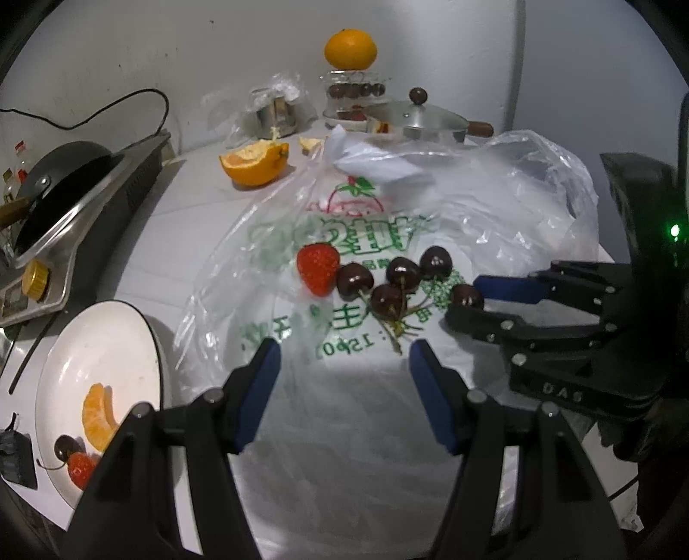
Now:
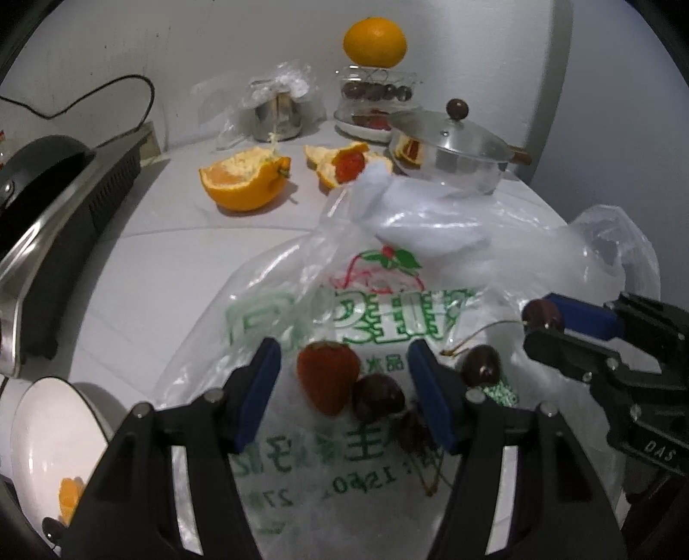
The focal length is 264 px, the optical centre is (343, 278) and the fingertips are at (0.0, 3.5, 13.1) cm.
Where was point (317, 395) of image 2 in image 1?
[310, 282]
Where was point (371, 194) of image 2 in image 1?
[336, 144]
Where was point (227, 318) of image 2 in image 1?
[240, 234]
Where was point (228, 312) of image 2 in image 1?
[241, 229]
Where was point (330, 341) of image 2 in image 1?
[318, 243]
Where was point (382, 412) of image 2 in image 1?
[358, 286]
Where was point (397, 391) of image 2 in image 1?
[368, 273]
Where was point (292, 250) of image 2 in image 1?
[286, 183]
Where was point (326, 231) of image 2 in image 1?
[310, 168]
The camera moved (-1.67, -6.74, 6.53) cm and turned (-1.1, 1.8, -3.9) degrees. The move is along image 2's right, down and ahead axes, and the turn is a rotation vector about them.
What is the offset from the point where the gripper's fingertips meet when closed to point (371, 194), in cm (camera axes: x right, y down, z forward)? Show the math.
In image 1: (336, 144)
Lens distortion: too large to triangulate
Depth ≈ 11.6 cm
Right of the camera ≈ 1.3 cm
Down from the camera ≈ -3.9 cm
Offset = (right, down, depth) − fingertips = (1.3, -3.9, 11.6) − (0.0, 3.5, 13.1) = (1.3, -7.4, -1.5) cm
Would the fingertips close on that exact spot? no
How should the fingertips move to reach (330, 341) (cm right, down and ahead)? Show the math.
In image 1: (318, 243)
Lens distortion: small
With the camera's turn undone = (318, 243) rotated by (1.1, -1.8, 3.9) degrees = (312, 236)
Disparity in y = 236 − 341 = -105 px
Pixels from centre = 236 − 278 = -42 px
Depth = (focal length × move down − pixels from centre × move ahead) / disparity = (264 × (-6.74) − (-42) × 6.53) / (-105) = (-1779.36 − (-274.26)) / (-105) = -1505.1 / (-105) = 14.3 cm
Right of the camera = (x − centre x) × depth / focal length = (330 − 343) × 14.3 / 264 = -0.7 cm
Down from the camera = (y − centre y) × depth / focal length = (341 − 278) × 14.3 / 264 = 3.4 cm
Offset = (right, down, depth) − fingertips = (-0.7, 3.4, 14.3) − (0.0, 3.5, 13.1) = (-0.7, -0.1, 1.2) cm
Would the fingertips close on that exact spot? maybe
